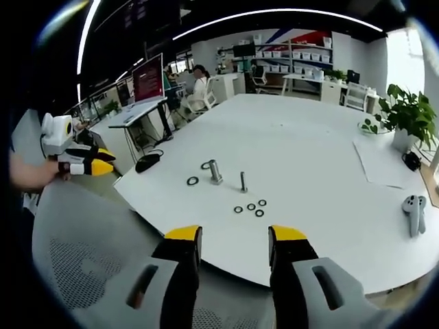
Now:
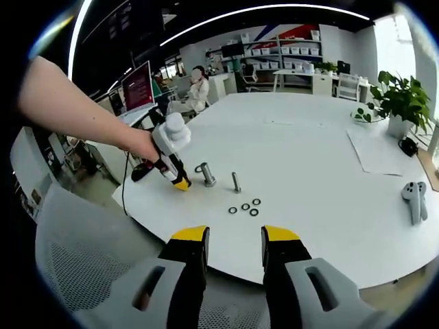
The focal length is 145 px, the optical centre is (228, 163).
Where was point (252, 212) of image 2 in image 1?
[257, 213]
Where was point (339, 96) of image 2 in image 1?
[346, 105]
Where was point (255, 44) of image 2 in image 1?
[267, 47]
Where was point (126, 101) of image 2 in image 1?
[135, 92]
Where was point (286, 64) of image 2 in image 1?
[296, 68]
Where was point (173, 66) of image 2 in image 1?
[183, 62]
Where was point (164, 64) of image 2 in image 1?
[174, 58]
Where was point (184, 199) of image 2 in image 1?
[190, 195]
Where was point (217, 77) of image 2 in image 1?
[227, 76]
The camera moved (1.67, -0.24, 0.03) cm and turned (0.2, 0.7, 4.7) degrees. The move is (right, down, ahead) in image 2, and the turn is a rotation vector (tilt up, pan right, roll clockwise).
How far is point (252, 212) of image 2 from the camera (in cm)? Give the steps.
In image 1: (257, 213)
Lens distortion: small
With the camera's turn undone = (257, 213) rotated by (-0.2, -0.7, -4.7) degrees = (259, 211)
Parallax in x = 259 - 252 = 7 px, too small to triangulate
Depth ≈ 29.7 cm
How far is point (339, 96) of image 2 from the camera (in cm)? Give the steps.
In image 1: (346, 105)
Lens distortion: too large to triangulate
Depth ≈ 210.8 cm
